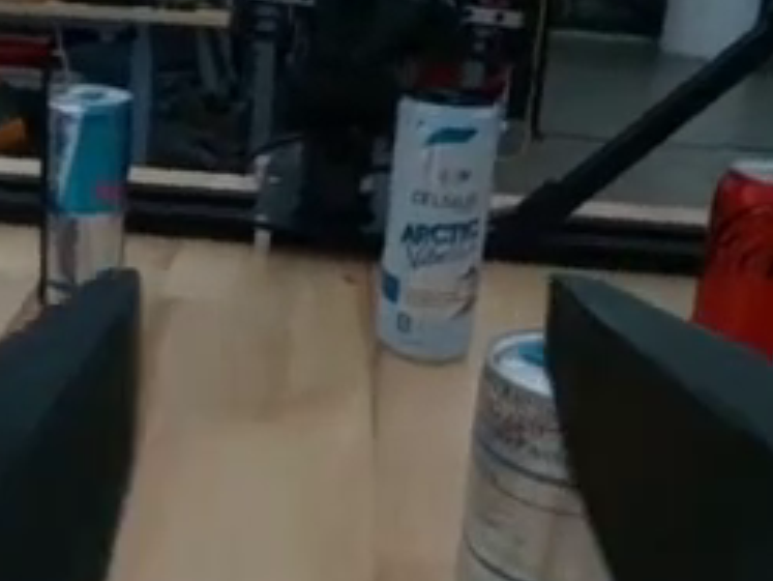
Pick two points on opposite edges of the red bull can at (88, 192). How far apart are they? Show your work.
True span ≈ 4.8 cm
Endpoints: (49, 191), (126, 194)
Apparent span = √((126 - 49)² + (194 - 191)²) = 77 px
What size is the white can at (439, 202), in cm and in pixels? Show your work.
True span ≈ 15.4 cm
Endpoints: (421, 359), (451, 103)
Apparent span = √((451 - 421)² + (359 - 103)²) = 258 px
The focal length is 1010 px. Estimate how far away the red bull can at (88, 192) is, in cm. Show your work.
Depth = focal length × true span / apparent span = 1010 × 4.8 / 77 = 63.0 cm
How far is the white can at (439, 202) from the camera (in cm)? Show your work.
Depth = focal length × true span / apparent span = 1010 × 15.4 / 258 = 60.3 cm
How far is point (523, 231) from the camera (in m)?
0.771
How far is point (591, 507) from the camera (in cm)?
9.7
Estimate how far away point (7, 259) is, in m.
0.726
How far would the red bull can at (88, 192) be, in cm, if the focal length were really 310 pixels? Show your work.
Depth = focal length × true span / apparent span = 310 × 4.8 / 77 = 19.3 cm
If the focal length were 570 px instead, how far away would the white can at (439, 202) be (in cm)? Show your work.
Depth = focal length × true span / apparent span = 570 × 15.4 / 258 = 34.0 cm
